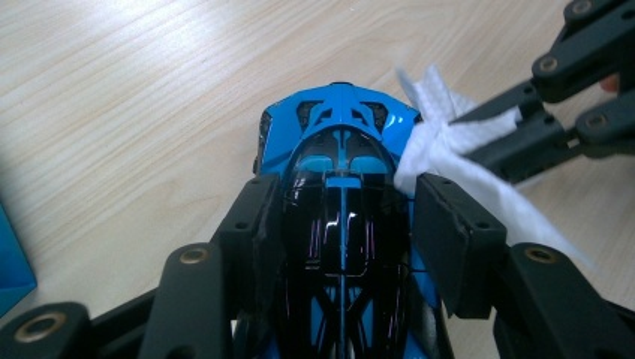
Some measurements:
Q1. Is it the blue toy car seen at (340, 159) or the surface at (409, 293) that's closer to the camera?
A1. surface at (409, 293)

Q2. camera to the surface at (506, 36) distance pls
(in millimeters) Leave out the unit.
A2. 188

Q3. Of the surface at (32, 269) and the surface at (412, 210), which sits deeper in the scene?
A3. surface at (32, 269)

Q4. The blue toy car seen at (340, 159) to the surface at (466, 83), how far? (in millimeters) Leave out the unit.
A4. 96

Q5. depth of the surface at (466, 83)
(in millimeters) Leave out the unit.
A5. 172

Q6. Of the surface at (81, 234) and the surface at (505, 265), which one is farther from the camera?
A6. surface at (81, 234)

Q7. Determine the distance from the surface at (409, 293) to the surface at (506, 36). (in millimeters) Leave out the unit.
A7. 173

